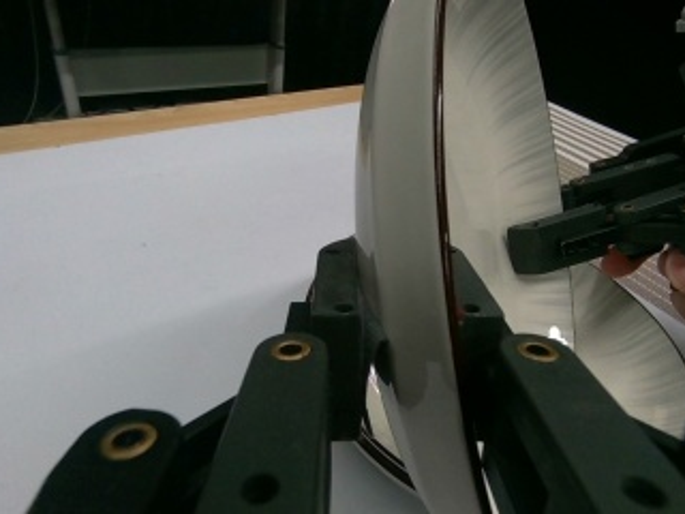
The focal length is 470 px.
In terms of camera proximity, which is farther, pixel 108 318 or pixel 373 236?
pixel 108 318

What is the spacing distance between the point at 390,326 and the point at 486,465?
0.090 feet

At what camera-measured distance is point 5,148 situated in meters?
0.39

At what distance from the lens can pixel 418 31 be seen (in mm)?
76

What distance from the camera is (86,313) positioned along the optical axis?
0.24 metres

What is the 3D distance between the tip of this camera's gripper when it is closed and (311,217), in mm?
234

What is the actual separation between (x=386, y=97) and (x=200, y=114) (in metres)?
0.48

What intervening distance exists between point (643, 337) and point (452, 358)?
215mm

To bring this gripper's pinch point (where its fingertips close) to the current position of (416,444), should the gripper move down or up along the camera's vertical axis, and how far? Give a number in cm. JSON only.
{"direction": "down", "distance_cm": 2.3}

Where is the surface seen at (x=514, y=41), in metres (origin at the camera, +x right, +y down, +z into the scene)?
(0.067, -0.083, 0.179)

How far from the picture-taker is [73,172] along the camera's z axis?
0.35 meters

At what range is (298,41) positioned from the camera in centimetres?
180.7

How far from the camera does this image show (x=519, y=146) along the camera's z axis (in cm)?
20.2

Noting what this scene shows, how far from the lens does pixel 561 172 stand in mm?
455

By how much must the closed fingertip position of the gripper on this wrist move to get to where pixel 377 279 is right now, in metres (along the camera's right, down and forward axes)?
(-0.003, -0.004, -0.038)

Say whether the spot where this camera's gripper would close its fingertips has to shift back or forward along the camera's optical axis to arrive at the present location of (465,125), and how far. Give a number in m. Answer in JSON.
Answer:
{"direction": "forward", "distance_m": 0.070}

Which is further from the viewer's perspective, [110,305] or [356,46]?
[356,46]

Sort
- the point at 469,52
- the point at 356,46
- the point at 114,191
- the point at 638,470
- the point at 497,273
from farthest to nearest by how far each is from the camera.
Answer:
the point at 356,46
the point at 114,191
the point at 497,273
the point at 469,52
the point at 638,470

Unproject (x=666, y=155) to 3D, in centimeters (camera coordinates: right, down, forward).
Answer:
(15.1, -4.7, 21.5)

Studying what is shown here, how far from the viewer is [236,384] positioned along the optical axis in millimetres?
223

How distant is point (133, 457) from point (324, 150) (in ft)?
1.30

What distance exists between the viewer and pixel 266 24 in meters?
1.71

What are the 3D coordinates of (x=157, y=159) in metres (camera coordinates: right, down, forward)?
(-0.152, -0.080, 0.380)

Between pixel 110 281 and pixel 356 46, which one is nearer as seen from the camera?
pixel 110 281

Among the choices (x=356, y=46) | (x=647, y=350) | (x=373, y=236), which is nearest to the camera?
(x=373, y=236)

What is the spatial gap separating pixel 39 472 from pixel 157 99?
5.508 ft

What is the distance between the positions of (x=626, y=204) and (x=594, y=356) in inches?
3.50
